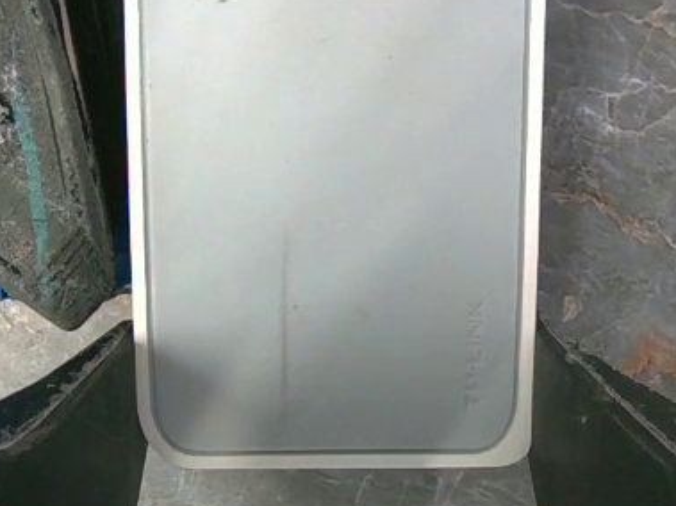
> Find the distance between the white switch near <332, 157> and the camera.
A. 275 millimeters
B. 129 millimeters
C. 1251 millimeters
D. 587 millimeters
B
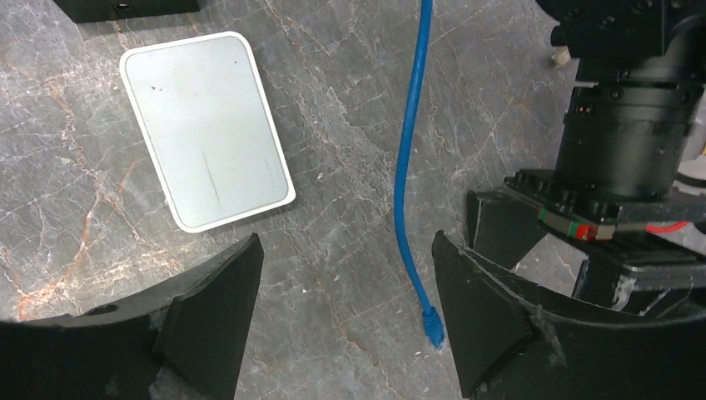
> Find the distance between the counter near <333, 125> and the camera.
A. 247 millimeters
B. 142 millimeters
A
